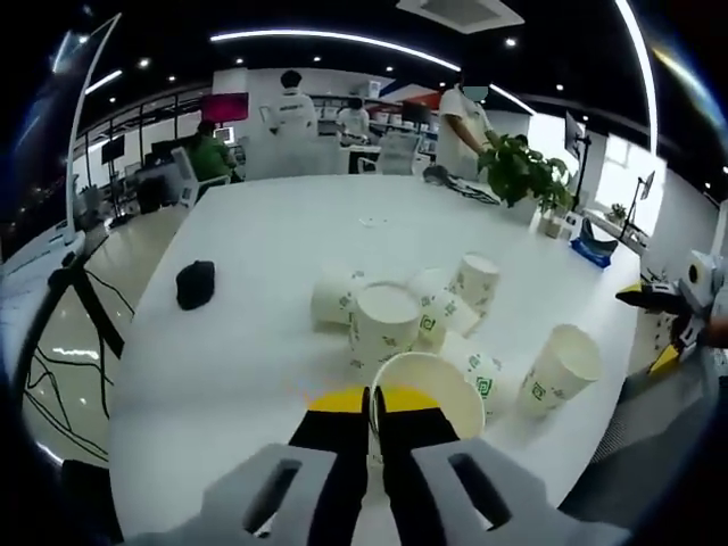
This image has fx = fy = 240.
[request] Say how much deeper the spot at 284,80 sits than the spot at 571,270. A rough figure will do. Spell it out.
[reply] One hundred fifteen centimetres
[request] Figure out whether the spot at 311,69 or the spot at 447,163 is nearer the camera.
[reply] The spot at 447,163
[request] Tell me how far into the scene the spot at 321,167 sits, measured from the camera. A rough figure will do. Spell it out.
[reply] Ninety-nine centimetres
